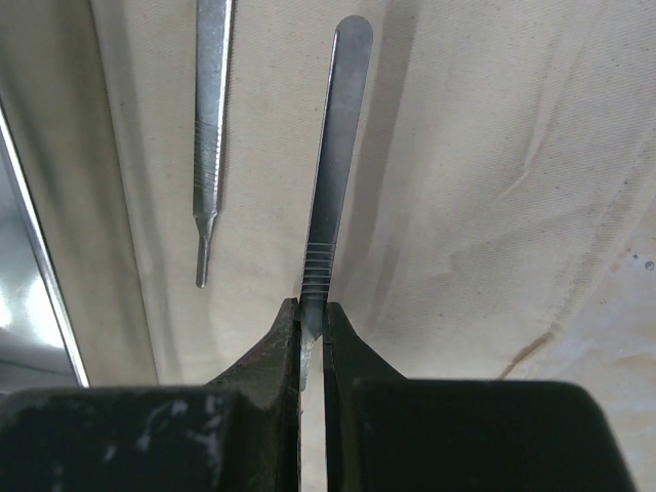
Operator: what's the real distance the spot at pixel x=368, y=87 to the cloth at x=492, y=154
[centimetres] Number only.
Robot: 4.0
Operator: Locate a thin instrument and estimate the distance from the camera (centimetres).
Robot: x=210, y=134, 12.6 cm
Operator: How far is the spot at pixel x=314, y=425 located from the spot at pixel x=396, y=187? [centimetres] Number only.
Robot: 7.3
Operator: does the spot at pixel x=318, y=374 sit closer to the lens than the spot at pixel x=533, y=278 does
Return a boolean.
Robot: true
